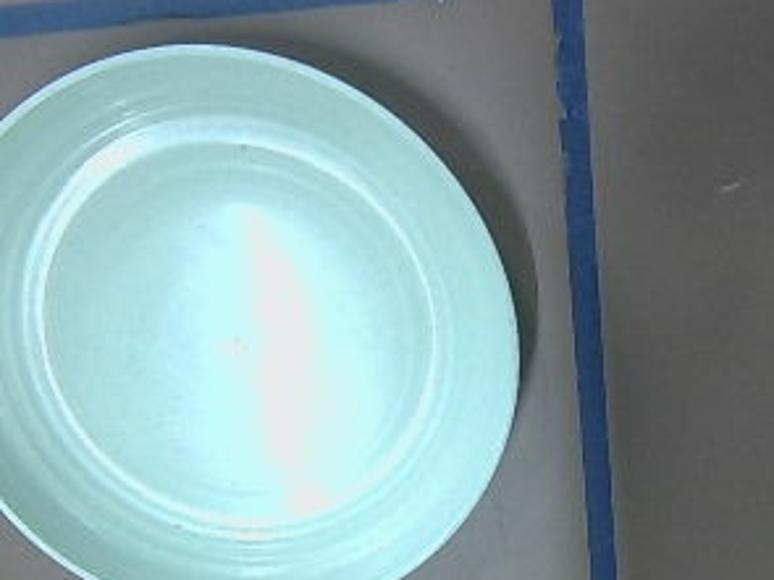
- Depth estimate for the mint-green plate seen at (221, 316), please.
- Roughly 42.3 cm.
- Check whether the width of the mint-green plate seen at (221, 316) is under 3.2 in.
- No.
